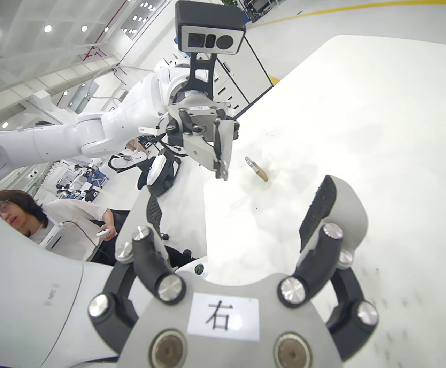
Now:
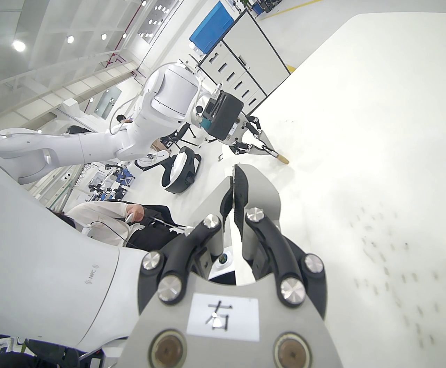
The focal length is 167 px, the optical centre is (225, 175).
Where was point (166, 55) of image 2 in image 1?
[149, 53]
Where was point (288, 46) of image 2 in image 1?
[271, 58]
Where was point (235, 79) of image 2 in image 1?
[219, 85]
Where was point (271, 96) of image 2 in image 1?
[254, 106]
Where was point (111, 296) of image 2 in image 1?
[74, 317]
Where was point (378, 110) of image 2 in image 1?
[354, 131]
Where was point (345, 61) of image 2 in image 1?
[324, 79]
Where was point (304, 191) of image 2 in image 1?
[281, 207]
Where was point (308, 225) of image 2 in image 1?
[285, 244]
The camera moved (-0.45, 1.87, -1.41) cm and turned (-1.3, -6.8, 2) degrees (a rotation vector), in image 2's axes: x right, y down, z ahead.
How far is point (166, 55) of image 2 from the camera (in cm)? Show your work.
In image 1: (149, 53)
Lens distortion: too large to triangulate
Depth ≈ 488.7 cm
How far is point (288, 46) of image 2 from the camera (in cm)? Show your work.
In image 1: (271, 58)
Lens distortion: too large to triangulate
Depth ≈ 275.1 cm
